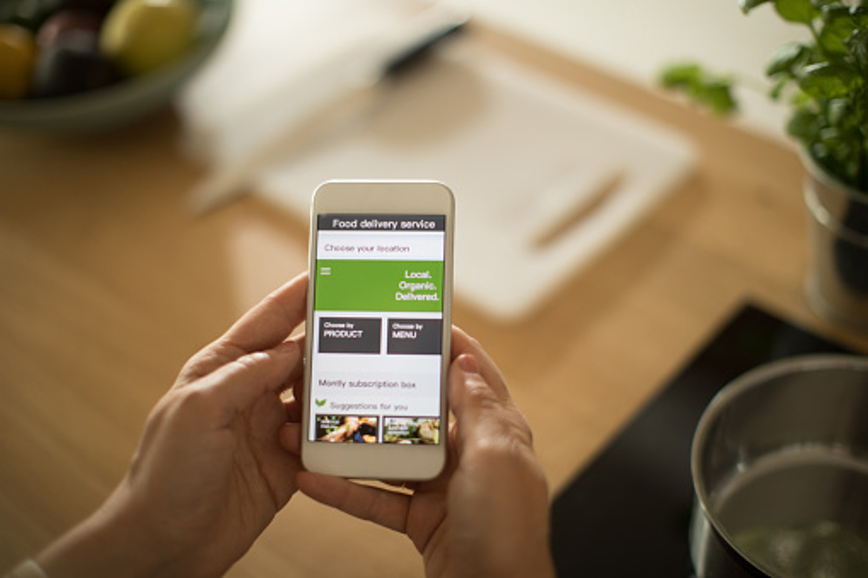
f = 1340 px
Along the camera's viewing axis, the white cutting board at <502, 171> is 92.4 cm out.
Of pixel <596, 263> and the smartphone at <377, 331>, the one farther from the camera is pixel <596, 263>.
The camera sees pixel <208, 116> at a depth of 101.7 cm.
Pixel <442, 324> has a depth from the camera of 62.8 cm.
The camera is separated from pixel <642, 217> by 90.4 cm.
